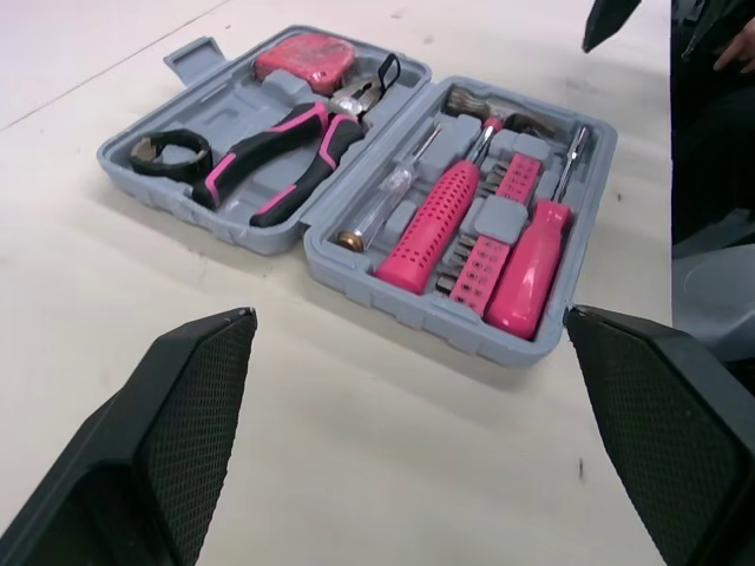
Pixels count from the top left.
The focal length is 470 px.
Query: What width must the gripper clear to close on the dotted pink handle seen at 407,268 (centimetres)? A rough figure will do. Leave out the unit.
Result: 2
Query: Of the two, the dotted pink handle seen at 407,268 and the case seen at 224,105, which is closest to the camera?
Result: dotted pink handle
